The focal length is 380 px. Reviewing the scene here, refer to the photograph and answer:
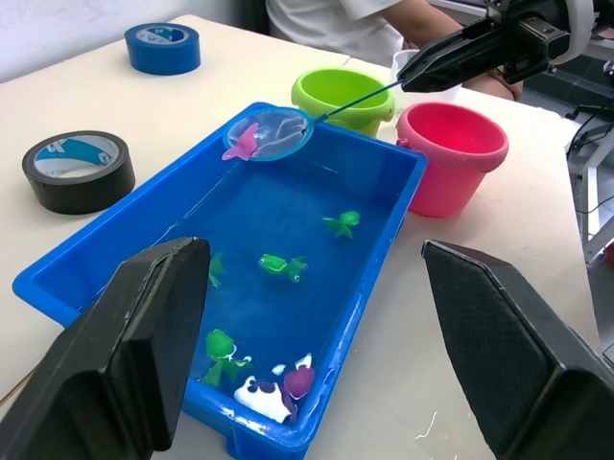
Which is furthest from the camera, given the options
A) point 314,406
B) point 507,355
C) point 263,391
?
point 263,391

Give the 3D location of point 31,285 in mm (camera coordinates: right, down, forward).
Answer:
(-159, 30, 216)

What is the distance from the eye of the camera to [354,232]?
1.204ft

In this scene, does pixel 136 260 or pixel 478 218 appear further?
pixel 478 218

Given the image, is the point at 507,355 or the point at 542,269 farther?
the point at 542,269

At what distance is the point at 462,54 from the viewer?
0.804ft

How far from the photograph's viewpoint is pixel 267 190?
397mm

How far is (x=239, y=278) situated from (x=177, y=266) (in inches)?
9.26

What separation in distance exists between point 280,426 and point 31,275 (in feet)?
0.559

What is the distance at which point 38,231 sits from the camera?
0.333 metres

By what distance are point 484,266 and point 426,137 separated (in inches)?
15.13

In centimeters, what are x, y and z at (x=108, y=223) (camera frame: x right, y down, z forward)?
(-13.7, -0.7, 26.0)

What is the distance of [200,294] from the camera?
0.088 meters

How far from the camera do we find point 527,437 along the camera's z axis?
0.061 m

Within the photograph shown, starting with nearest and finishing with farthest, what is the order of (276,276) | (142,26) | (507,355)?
(507,355)
(276,276)
(142,26)

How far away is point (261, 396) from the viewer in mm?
237

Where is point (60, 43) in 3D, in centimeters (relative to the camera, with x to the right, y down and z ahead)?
(-41.5, -32.3, 62.6)

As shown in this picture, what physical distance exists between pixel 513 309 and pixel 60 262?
0.840ft

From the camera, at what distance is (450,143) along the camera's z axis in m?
0.433

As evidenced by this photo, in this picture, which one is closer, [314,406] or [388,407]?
[314,406]

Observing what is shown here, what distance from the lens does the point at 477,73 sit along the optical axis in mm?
256

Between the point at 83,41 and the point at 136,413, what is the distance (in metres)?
0.796

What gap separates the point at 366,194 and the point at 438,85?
138 millimetres
